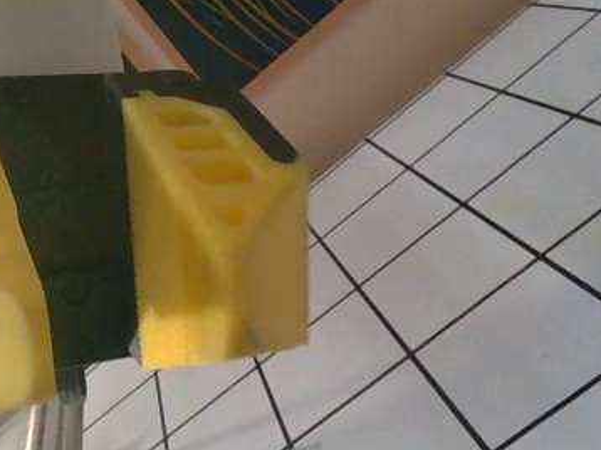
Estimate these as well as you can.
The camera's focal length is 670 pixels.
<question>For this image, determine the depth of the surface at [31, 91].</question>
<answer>It's 14 cm away.</answer>
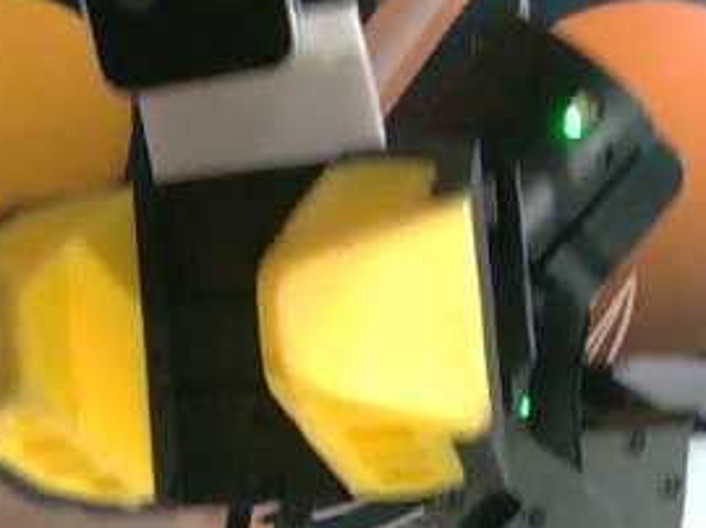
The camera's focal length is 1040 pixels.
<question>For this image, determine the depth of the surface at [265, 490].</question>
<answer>It's 20 cm away.</answer>
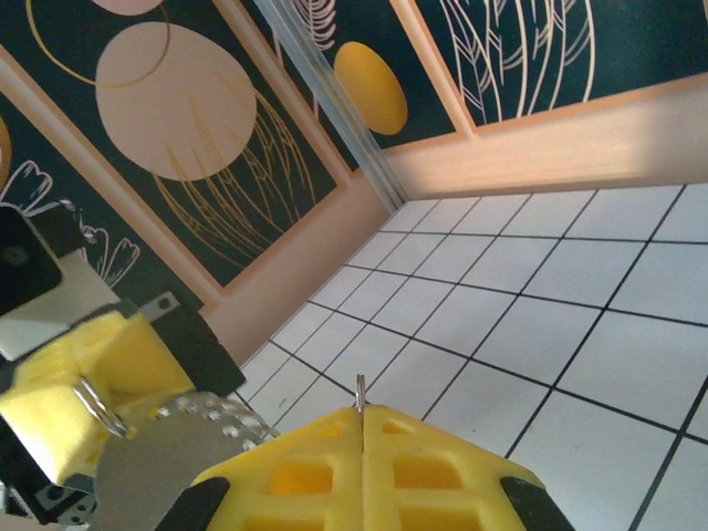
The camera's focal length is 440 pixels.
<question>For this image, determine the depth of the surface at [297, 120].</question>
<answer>It's 84 cm away.</answer>
